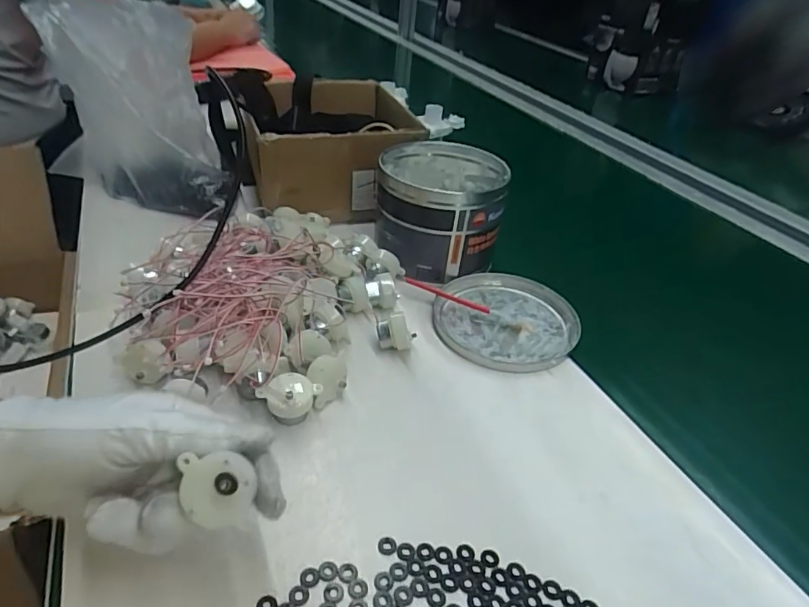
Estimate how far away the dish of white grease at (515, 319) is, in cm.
47.8
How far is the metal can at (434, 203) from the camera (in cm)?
53.9
